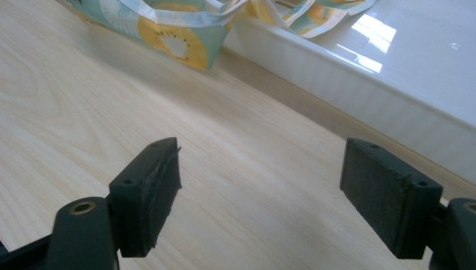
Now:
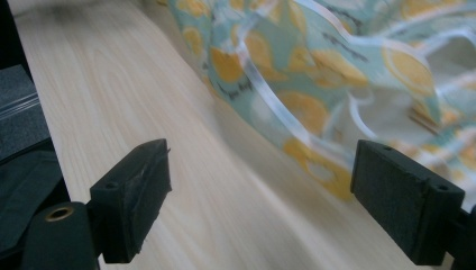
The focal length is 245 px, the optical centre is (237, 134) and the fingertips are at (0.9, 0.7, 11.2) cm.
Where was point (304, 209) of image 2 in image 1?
[185, 96]
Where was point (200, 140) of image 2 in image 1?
[77, 65]
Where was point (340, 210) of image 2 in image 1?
[217, 88]
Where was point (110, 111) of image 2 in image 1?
out of view
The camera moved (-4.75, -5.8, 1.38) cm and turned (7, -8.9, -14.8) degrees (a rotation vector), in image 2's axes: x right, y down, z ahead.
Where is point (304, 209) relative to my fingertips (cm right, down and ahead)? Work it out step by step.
Match in image 1: (185, 96)
Lens distortion: small
Without the rotation = (185, 96) rotated by (-7, 8.9, 14.8) degrees = (231, 120)
Shift in y = 120 - 209 = -89 px
Pixels from centre = 120 - 134 = -14 px
Depth = (focal length * move down - pixels from centre * move ahead) / shift = (245 * (-5.8) - (-14) * 1.38) / (-89) = (-1421 - (-19.32)) / (-89) = -1401.68 / (-89) = 15.7 cm
Right of the camera = (x - centre x) * depth / focal length = (304 - 237) * 15.7 / 245 = 4.3 cm
Down from the camera = (y - centre y) * depth / focal length = (209 - 134) * 15.7 / 245 = 4.8 cm
Offset = (right, down, depth) - fingertips = (4.3, 4.8, 15.7) - (0.9, 0.7, 11.2) = (3.4, 4.1, 4.5) cm
Between the fingers? no
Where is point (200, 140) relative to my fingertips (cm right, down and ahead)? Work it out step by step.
Match in image 1: (77, 65)
Lens distortion: small
Without the rotation = (77, 65) rotated by (-7, 8.9, 14.8) degrees = (147, 71)
Shift in y = 71 - 140 = -69 px
Pixels from centre = 71 - 134 = -63 px
Depth = (focal length * move down - pixels from centre * move ahead) / shift = (245 * (-5.8) - (-63) * 1.38) / (-69) = (-1421 - (-86.94)) / (-69) = -1334.06 / (-69) = 19.3 cm
Right of the camera = (x - centre x) * depth / focal length = (200 - 237) * 19.3 / 245 = -2.9 cm
Down from the camera = (y - centre y) * depth / focal length = (140 - 134) * 19.3 / 245 = 0.5 cm
Offset = (right, down, depth) - fingertips = (-2.9, 0.5, 19.3) - (0.9, 0.7, 11.2) = (-3.8, -0.2, 8.1) cm
Between the fingers? no
